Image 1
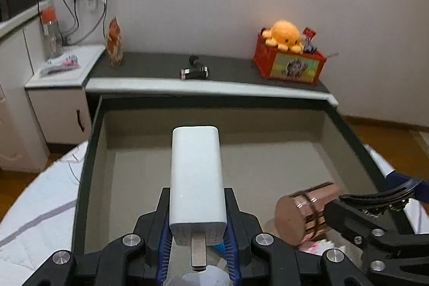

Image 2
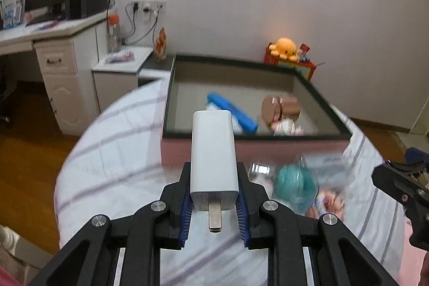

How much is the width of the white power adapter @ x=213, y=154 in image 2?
2.3 cm.
